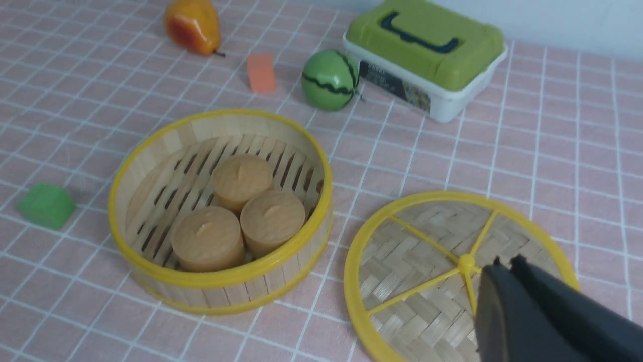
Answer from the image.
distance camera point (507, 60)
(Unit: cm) 70.4 cm
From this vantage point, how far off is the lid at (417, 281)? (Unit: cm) 42.8 cm
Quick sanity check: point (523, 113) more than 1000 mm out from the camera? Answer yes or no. no
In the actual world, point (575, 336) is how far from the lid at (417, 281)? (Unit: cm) 35.3 cm
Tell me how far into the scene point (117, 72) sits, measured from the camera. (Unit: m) 0.710 m
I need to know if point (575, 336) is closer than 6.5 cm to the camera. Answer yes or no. no
